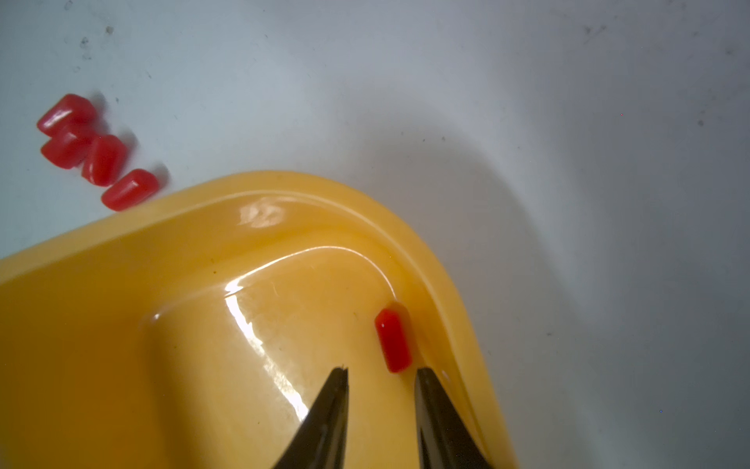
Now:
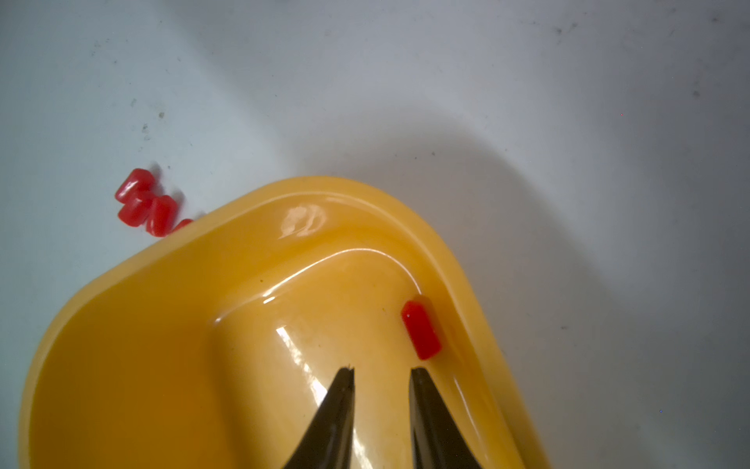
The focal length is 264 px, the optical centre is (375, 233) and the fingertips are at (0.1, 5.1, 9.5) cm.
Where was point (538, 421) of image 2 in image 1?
[512, 427]
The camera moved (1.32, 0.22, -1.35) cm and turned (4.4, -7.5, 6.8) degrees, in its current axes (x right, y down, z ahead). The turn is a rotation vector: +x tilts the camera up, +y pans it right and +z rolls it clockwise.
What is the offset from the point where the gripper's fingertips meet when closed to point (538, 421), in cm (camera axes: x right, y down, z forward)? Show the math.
Match in image 1: (512, 427)
Lens distortion: small
Without the rotation = (512, 427) rotated by (-4.4, 7.5, -6.8) degrees = (598, 457)
Disparity in x = 598 - 538 = 60 px
Pixels from centre = 598 - 375 = 223 px
Depth = (focal length · move right - pixels from centre · move ahead) / disparity = (264 · 1.32 - 223 · (-1.35)) / 60 = (348.48 - (-301.05)) / 60 = 649.53 / 60 = 10.8 cm
Right of the camera ≈ 6.7 cm
Down from the camera ≈ 7.2 cm
Offset = (right, down, depth) - fingertips = (6.7, 7.2, 10.8) - (0.1, 5.1, 9.5) = (6.6, 2.1, 1.3) cm
Between the fingers? no
